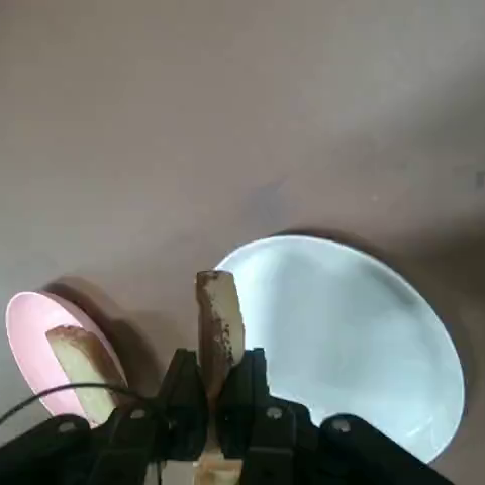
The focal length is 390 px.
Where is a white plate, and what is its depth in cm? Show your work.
Pixel: (363, 345)
Edge pixels: (225, 257), (460, 419)
Span in the image = sqrt((460 - 225)**2 + (419 - 257)**2) = 285 px
Physical span ~ 17.5 cm
Distance = focal length * physical span / span in the image = 390 * 17.5 / 285 = 23.9 cm
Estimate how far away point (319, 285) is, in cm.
25.7
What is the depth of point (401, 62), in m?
0.195
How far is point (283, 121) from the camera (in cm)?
23.8
